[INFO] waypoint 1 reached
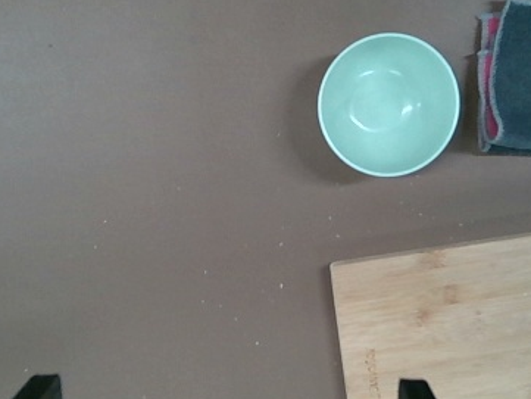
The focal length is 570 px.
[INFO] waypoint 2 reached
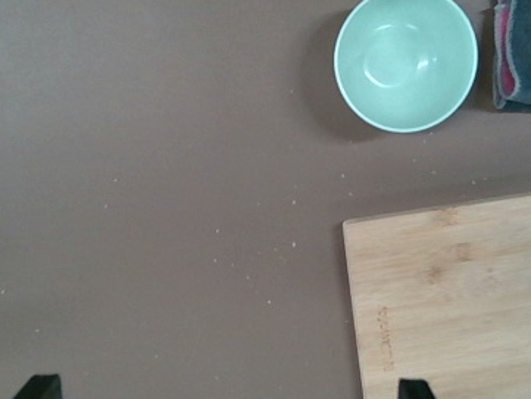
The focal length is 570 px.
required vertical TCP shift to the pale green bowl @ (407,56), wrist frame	13 cm up
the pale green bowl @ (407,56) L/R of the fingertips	right
